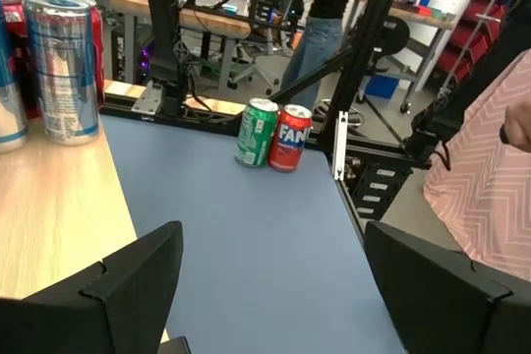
Input: What's the fingertip-to-target distance if the target is the silver-and-blue can at x=57, y=18?
Output: The gap from the gripper tips to the silver-and-blue can at x=57, y=18 is around 26.3 centimetres.
